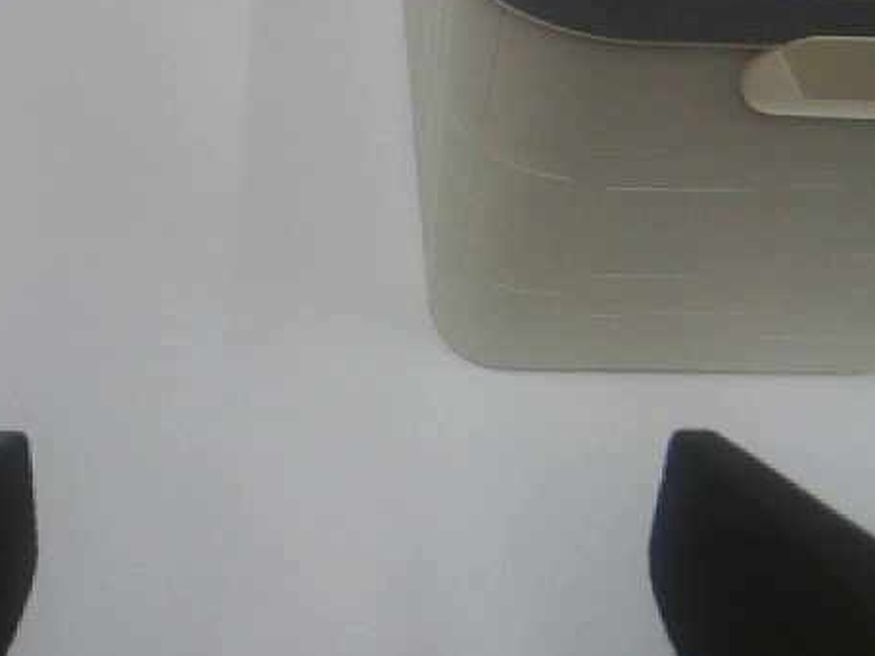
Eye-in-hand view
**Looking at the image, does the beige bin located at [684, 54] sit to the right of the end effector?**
yep

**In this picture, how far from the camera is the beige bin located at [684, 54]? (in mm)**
262 mm

